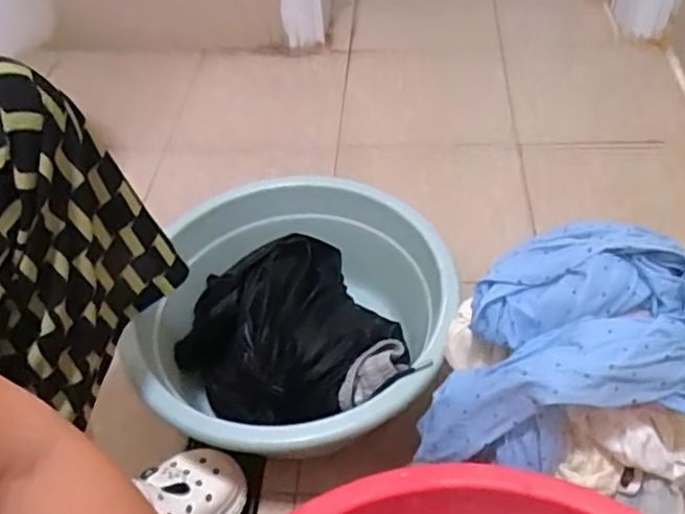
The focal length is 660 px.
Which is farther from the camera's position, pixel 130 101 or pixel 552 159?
pixel 130 101

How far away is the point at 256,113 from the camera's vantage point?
1.242 m

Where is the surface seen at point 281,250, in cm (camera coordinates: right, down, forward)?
(-7.3, -0.8, 78.4)

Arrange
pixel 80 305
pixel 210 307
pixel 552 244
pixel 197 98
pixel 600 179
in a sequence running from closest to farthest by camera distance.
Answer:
pixel 80 305, pixel 552 244, pixel 210 307, pixel 600 179, pixel 197 98

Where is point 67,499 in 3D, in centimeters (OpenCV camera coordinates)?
(-15.7, 13.9, 37.5)

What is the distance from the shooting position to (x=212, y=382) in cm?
82.9

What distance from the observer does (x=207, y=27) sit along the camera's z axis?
153.2 centimetres

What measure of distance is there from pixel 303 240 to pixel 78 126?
0.320 m

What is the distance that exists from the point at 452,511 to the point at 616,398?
0.169 metres

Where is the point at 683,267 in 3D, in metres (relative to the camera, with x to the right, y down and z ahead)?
(0.307, 0.010, 0.590)

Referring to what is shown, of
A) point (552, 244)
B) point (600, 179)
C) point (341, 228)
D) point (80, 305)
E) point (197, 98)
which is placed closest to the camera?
point (80, 305)

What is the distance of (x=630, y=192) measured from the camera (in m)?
1.137

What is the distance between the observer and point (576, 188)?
1155mm

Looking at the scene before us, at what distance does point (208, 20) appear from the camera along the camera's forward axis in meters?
1.523

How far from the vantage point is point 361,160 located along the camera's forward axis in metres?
1.235

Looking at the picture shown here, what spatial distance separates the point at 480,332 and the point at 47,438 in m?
0.390

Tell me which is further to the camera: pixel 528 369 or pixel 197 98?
pixel 197 98

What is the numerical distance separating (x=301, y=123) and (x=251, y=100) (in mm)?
122

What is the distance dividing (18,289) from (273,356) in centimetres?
28.6

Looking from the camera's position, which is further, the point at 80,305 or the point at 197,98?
the point at 197,98

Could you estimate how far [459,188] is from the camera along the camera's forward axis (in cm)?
114.3

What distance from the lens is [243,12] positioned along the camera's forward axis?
145.4cm

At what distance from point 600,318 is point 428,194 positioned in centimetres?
62.4
